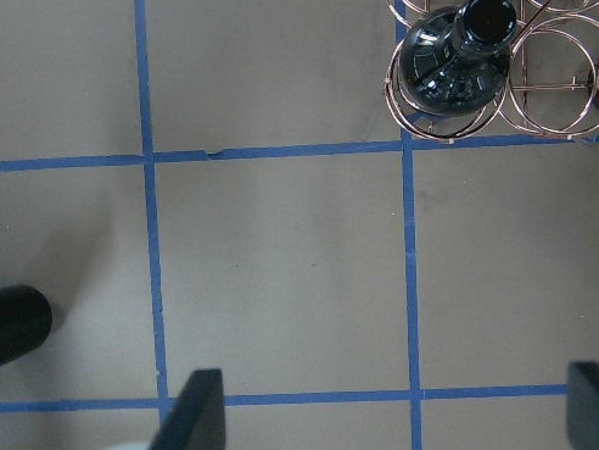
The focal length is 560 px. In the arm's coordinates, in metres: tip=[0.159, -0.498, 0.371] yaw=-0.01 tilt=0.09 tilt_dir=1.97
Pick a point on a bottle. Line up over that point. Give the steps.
Bottle: at (442, 62)
Going straight down, the gripper lands at: (379, 228)
Error right in the image ≈ 0.038 m
Error up in the image ≈ 0.120 m
Image right, in the arm's axes = (cos(yaw), sin(yaw)) = (cos(-0.01), sin(-0.01)) = (1.000, -0.010)
Image up, in the arm's axes = (-sin(yaw), cos(yaw)) = (0.010, 1.000)
Move = error right · image right + error up · image up = 0.038 · (1.000, -0.010) + 0.120 · (0.010, 1.000) = (0.039, 0.120) m
New position = tip + move = (0.159, -0.498) + (0.039, 0.120) = (0.198, -0.378) m
Distance to move = √(0.039² + 0.120²) = 0.126 m
Lined up before moving (within 0.02 m)? 0.126 ≥ 0.02, so no
